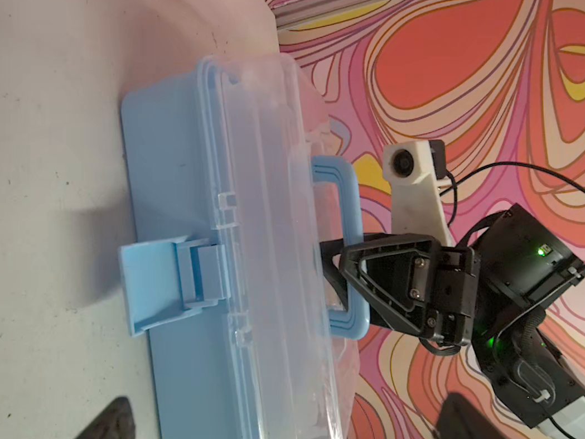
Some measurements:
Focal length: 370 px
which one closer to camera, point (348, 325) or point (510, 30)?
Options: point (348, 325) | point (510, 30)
point (348, 325)
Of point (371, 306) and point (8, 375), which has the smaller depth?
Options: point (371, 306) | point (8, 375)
point (8, 375)
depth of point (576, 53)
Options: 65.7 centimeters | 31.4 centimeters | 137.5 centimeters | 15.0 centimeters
65.7 centimeters
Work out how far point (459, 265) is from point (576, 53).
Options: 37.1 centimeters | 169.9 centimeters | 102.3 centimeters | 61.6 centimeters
61.6 centimeters
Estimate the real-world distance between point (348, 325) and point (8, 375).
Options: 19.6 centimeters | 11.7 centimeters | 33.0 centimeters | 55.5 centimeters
19.6 centimeters
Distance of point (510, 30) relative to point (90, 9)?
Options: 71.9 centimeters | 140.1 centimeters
71.9 centimeters
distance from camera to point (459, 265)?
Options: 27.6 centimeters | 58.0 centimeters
27.6 centimeters
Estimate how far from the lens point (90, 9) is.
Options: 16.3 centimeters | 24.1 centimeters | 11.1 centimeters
24.1 centimeters
